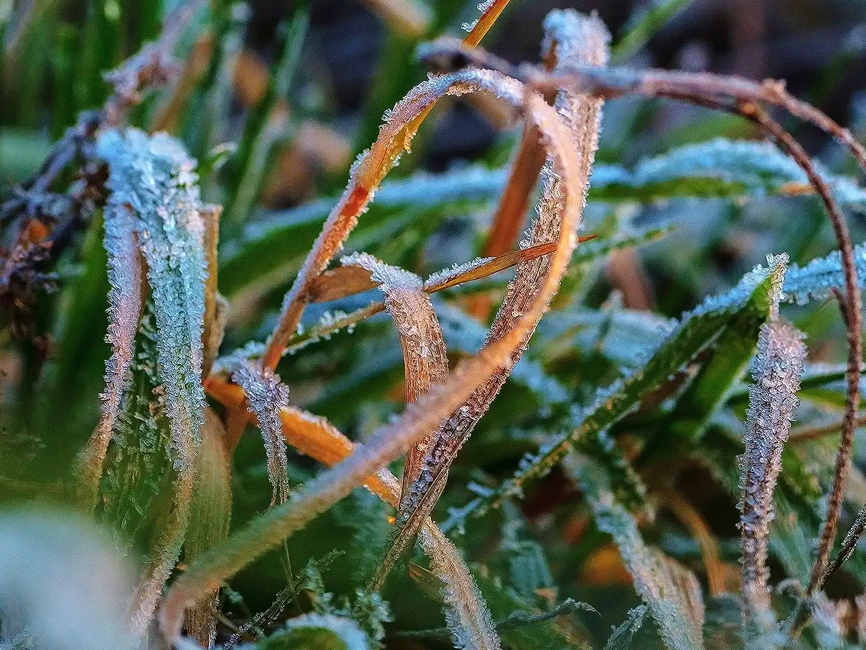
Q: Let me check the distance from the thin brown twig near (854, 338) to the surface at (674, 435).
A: Roughly 2.6in.
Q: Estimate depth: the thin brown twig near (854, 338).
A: Roughly 7.2in.
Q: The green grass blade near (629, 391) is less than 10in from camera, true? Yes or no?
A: Yes.
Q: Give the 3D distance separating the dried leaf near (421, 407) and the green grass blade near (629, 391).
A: Roughly 2.2in.
